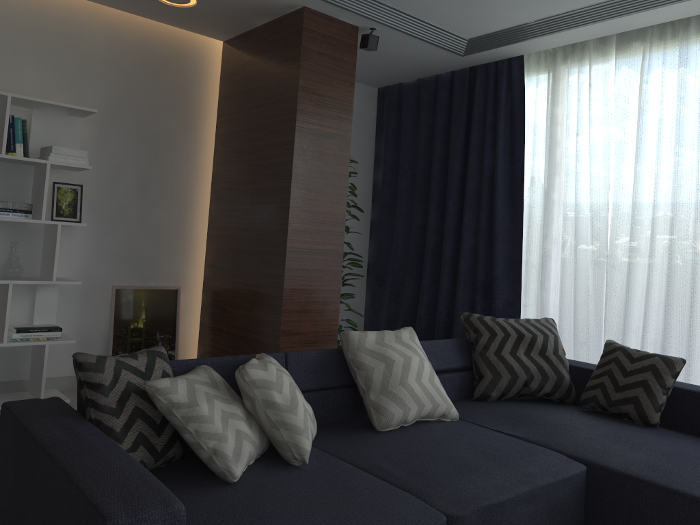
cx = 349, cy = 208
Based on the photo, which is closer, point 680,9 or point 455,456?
point 455,456

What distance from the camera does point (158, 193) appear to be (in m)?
4.36

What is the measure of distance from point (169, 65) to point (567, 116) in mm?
2872

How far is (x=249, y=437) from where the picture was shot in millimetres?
1980

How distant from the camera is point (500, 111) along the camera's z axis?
4.53m

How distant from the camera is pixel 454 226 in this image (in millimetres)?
4779

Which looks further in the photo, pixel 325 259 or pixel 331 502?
pixel 325 259

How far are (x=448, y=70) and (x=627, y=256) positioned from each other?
202 centimetres

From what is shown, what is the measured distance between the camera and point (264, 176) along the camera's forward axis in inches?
156

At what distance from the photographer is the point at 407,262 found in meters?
5.16

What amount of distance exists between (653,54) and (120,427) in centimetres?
365

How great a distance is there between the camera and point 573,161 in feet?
13.7

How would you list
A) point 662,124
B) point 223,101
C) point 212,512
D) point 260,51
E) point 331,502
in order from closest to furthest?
point 212,512 → point 331,502 → point 662,124 → point 260,51 → point 223,101

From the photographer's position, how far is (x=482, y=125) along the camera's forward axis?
469 centimetres

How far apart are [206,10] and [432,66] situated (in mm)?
1833

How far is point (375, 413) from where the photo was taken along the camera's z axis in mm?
2479

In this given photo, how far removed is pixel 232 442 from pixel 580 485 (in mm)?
1324

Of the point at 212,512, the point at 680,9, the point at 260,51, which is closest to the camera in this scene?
the point at 212,512

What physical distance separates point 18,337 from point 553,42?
12.7 feet

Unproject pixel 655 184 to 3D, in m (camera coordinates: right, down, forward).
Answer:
(1.87, -0.15, 3.71)

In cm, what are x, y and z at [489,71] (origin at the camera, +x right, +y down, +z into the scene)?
(108, -106, 467)

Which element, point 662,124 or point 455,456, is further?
point 662,124

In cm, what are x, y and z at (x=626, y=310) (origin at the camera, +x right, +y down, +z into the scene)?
(171, 63, 373)
